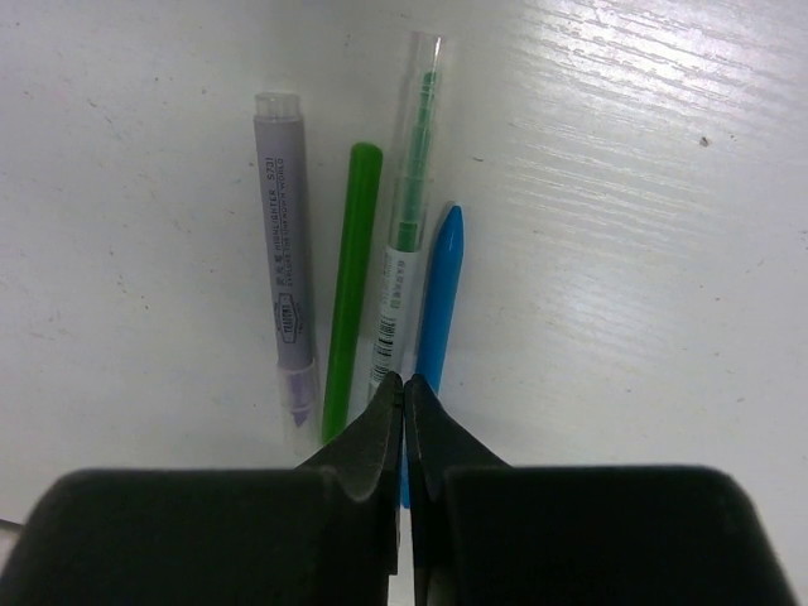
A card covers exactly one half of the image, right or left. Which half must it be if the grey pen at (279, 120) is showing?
Right
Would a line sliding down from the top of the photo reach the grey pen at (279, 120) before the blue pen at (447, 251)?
Yes
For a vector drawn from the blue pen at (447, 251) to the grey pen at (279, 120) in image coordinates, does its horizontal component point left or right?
Left
